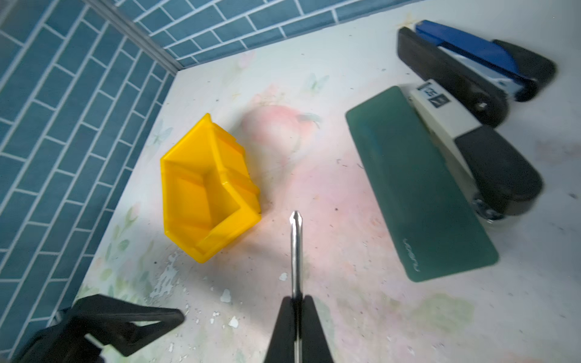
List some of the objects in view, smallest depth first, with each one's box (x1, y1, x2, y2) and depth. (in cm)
1. stapler: [409, 79, 543, 221], 14.7 cm
2. green rectangular case: [346, 87, 499, 282], 18.3 cm
3. stapler: [398, 20, 556, 127], 20.2 cm
4. yellow plastic bin: [161, 114, 261, 263], 38.4 cm

